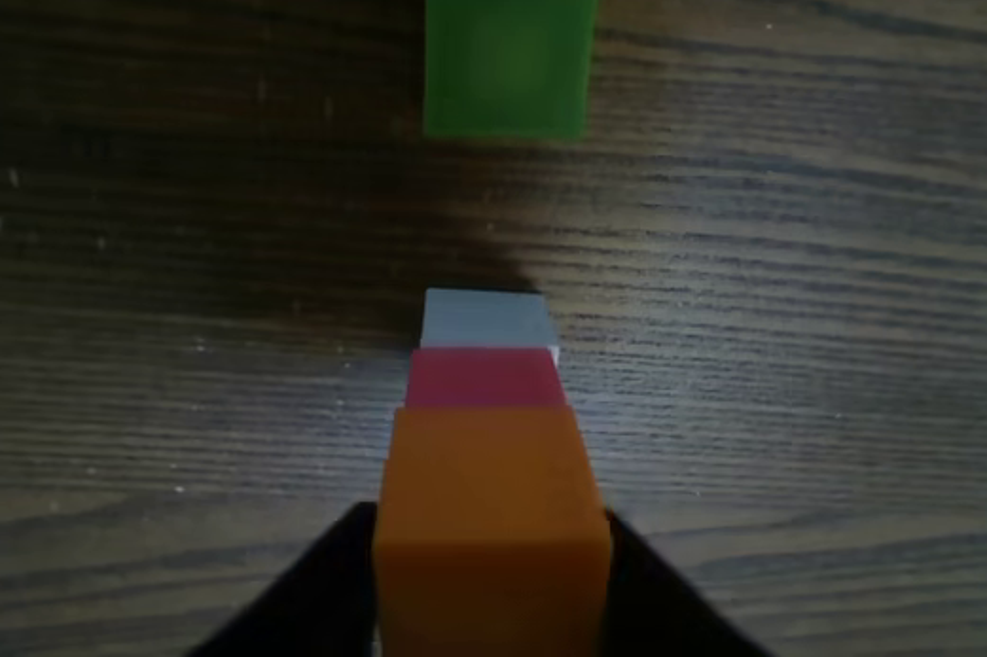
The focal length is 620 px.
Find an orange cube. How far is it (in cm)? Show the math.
Pixel: (491, 527)
Edges: (376, 532), (609, 532)
Size in the image = 609 - 376 = 233 px
Actual size: about 2.6 cm
Distance = focal length * actual size / size in the image = 620 * 2.6 / 233 = 6.9 cm
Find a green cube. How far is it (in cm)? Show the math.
Pixel: (508, 21)
Edges: (427, 54), (590, 57)
Size in the image = sqrt((590 - 427)^2 + (57 - 54)^2) = 163 px
Actual size: about 2.4 cm
Distance = focal length * actual size / size in the image = 620 * 2.4 / 163 = 9.1 cm
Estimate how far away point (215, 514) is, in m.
0.157
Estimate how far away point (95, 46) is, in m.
0.114
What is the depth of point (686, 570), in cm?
17.1
